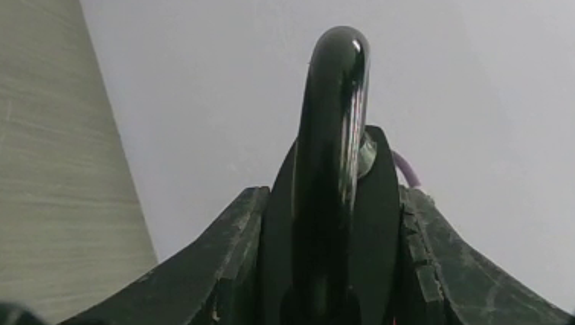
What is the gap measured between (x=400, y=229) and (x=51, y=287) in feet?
1.994

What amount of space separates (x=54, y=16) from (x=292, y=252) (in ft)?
2.812

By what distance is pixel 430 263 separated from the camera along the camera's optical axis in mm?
100

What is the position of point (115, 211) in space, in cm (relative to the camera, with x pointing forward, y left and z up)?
(84.5, 21.3, -6.0)

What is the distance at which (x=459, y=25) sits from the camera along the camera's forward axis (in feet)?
2.857

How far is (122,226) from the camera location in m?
0.854

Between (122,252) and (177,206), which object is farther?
(177,206)

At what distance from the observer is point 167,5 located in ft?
3.225

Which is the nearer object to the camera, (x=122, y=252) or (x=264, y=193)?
(x=264, y=193)

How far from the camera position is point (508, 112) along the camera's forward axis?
0.840m

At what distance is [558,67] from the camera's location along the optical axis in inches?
32.71

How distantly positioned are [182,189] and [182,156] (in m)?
0.047

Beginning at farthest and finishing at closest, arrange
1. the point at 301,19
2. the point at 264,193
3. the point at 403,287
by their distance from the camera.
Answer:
the point at 301,19
the point at 264,193
the point at 403,287

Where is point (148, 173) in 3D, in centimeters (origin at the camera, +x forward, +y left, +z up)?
(95.0, 19.4, -1.4)

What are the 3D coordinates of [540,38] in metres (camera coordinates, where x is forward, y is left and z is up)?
(0.841, -0.336, 0.163)

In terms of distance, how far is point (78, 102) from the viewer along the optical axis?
86.7cm

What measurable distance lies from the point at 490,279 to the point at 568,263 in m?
0.782

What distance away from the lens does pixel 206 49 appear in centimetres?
95.8

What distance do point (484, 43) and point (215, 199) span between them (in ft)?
1.385

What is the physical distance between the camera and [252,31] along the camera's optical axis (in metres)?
0.944

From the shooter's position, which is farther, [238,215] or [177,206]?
[177,206]

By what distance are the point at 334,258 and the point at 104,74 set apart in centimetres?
93.1

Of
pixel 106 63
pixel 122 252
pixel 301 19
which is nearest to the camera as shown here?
pixel 122 252
